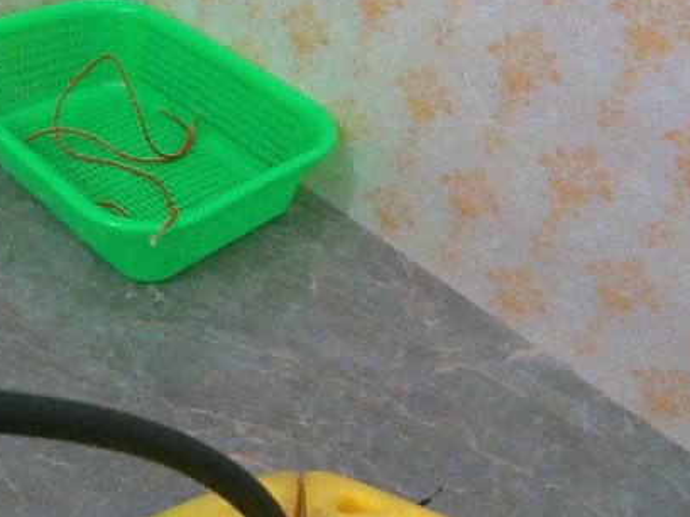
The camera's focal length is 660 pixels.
[request] Let me know the depth of the point at 153,188. No need to be exact.
[reply] That's 26in.
[request] What's the range from the camera to the point at 26,222? No need to be exact.
[reply] The camera is 23in from the point at 26,222.
[request] Is the point at 640,506 less than 10in away from where the picture was taken? Answer yes or no.
[reply] no
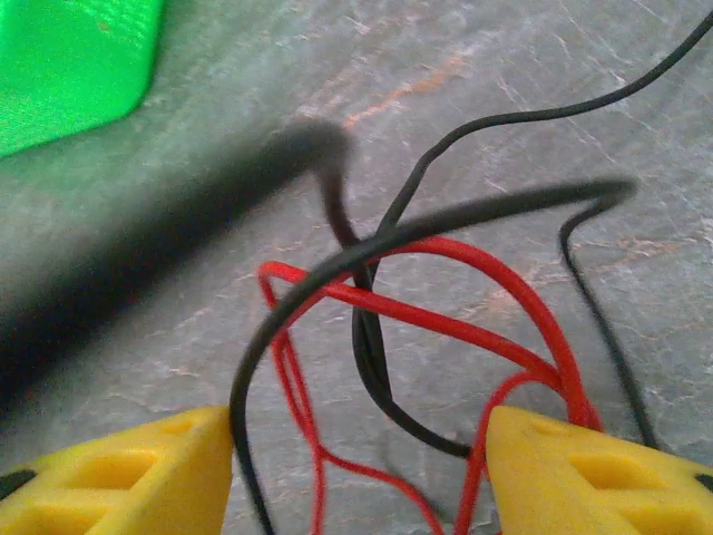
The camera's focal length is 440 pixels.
[request] Let me know the depth of the point at 203,182. No need to be exact.
[reply] That's 10in.
[request] What's the range from the camera to the point at 472,365? No need to be exact.
[reply] The camera is 6in from the point at 472,365.
[request] Is the point at 609,99 less than 10in away from where the picture was taken? Answer yes or no.
[reply] yes
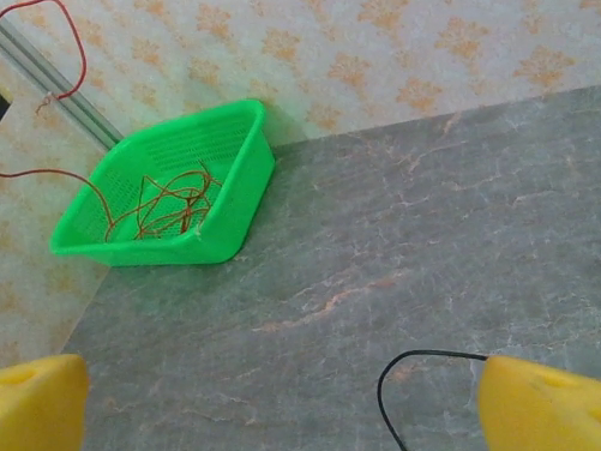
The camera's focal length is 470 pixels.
[request] Let me know the depth of the point at 128,91. No need to be exact.
[reply] That's 30in.
[request] What's the range from the camera to the point at 593,256? No need to be exact.
[reply] The camera is 16in from the point at 593,256.
[request] Is the point at 464,288 less than 30in away from where the picture was taken? Answer yes or no.
[reply] yes
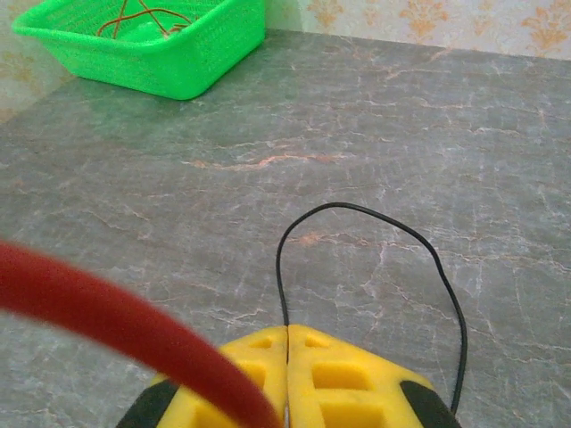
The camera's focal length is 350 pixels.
[request] Let me know the depth of the point at 375,312. No need to be exact.
[reply] That's 10in.
[request] What's the range from the camera to the point at 313,68? No need to be exact.
[reply] The camera is 19in from the point at 313,68.
[request] Is the point at 308,381 less than 1in away from where the picture was taken? Answer yes or no.
[reply] no
